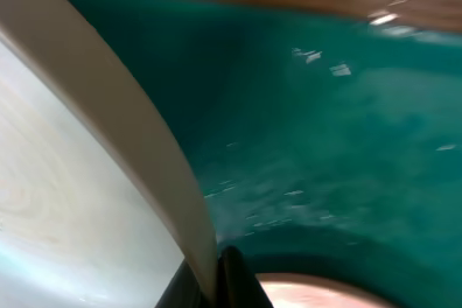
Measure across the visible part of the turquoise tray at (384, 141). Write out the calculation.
True size ≈ 12.5 cm
Edges: (310, 274), (344, 19)
Size in the image = sqrt((344 - 310)^2 + (274 - 19)^2) = 257 px
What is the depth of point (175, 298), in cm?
6.6
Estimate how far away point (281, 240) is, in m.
0.192
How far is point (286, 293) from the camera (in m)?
0.190
